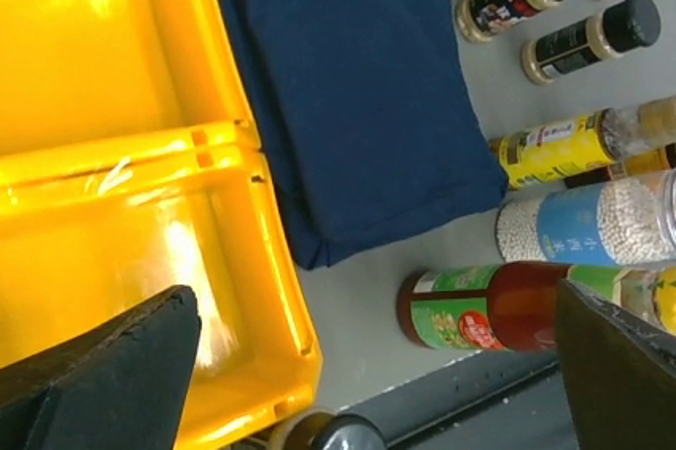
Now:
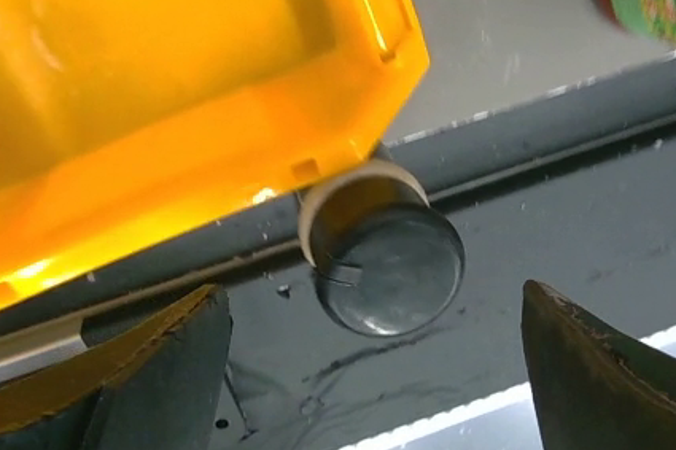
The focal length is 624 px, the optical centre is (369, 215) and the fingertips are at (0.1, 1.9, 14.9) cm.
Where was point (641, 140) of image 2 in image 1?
[445, 424]
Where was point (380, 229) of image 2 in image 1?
[341, 428]
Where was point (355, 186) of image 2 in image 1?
[310, 418]
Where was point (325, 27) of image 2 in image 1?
[249, 344]
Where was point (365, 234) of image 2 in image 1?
[331, 433]
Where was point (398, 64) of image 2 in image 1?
[312, 355]
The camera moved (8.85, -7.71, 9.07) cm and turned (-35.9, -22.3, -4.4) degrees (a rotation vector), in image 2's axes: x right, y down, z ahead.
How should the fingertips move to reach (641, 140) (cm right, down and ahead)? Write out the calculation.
Match in image 1: (445, 424)
Lens distortion: small
Without the rotation = (445, 424) rotated by (35.9, 22.3, 4.4) degrees = (721, 32)
Parallax in y = 32 - 140 = -108 px
Pixels from centre = 32 - 215 = -183 px
Depth = (focal length · move down - pixels from centre · move ahead) / parallax = (624 · (-7.71) - (-183) · 9.07) / (-108) = (-4811.04 - (-1659.81)) / (-108) = -3151.23 / (-108) = 29.2 cm
Right of the camera ≈ 12.9 cm
Down from the camera ≈ -3.5 cm
From the fingertips = (right, down, depth) - fingertips = (12.9, -3.5, 29.2) - (0.1, 1.9, 14.9) = (12.8, -5.4, 14.3) cm
Would the fingertips close on that exact spot? no
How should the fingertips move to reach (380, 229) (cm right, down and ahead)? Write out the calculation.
Match in image 1: (341, 428)
Lens distortion: small
Without the rotation = (341, 428) rotated by (35.9, 22.3, 4.4) degrees = (599, 27)
Parallax in x = 599 - 380 = 219 px
Pixels from centre = 599 - 369 = 230 px
Depth = (focal length · move right - pixels from centre · move ahead) / parallax = (624 · 8.85 - 230 · 9.07) / 219 = (5522.4 - 2086.1) / 219 = 3436.3 / 219 = 15.7 cm
Right of the camera = (x - centre x) · depth / focal length = (380 - 369) · 15.7 / 624 = 0.3 cm
Down from the camera = (y - centre y) · depth / focal length = (229 - 215) · 15.7 / 624 = 0.4 cm
From the fingertips = (right, down, depth) - fingertips = (0.3, 0.4, 15.7) - (0.1, 1.9, 14.9) = (0.2, -1.5, 0.8) cm
Would the fingertips close on that exact spot? no
